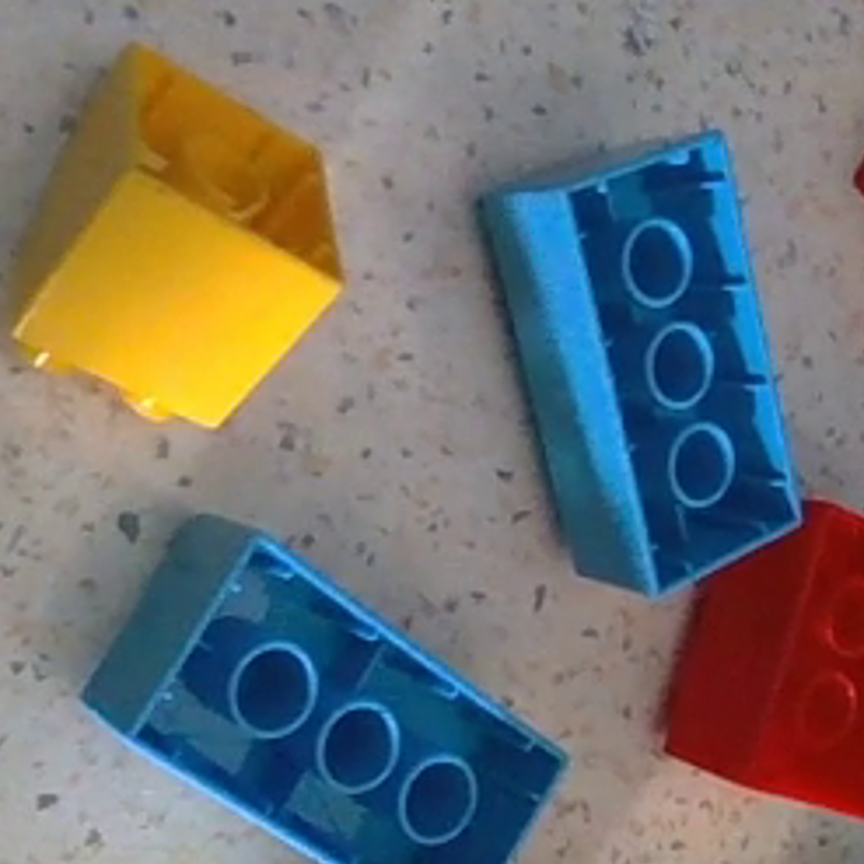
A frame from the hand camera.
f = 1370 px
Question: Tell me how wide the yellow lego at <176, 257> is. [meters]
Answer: 0.038

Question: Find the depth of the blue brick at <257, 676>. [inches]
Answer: 7.3

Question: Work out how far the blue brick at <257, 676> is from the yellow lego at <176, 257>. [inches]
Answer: 2.3

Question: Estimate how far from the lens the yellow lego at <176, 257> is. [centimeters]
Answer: 16.2

